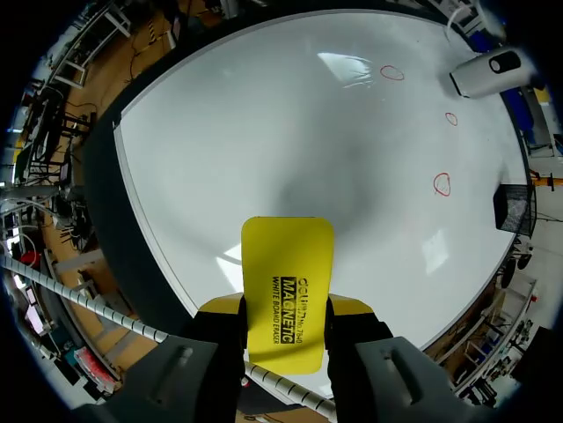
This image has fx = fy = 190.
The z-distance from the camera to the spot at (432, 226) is 17.8 cm.
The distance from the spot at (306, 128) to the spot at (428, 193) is 16.3 cm.
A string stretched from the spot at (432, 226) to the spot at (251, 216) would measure 21.6 cm.
